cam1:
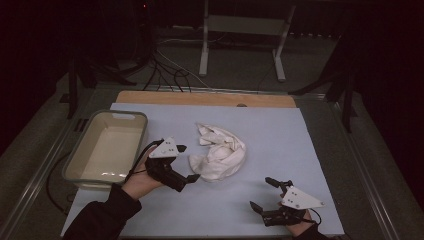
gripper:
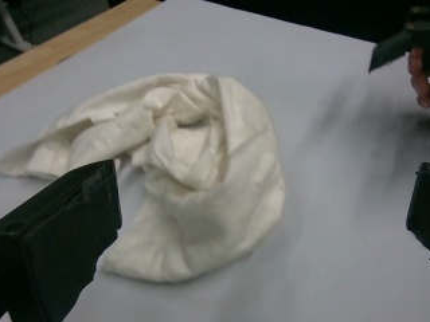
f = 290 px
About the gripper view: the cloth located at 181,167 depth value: 0.218 metres
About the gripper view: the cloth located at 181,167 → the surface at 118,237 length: 0.081 metres
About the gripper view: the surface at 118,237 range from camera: 0.241 metres
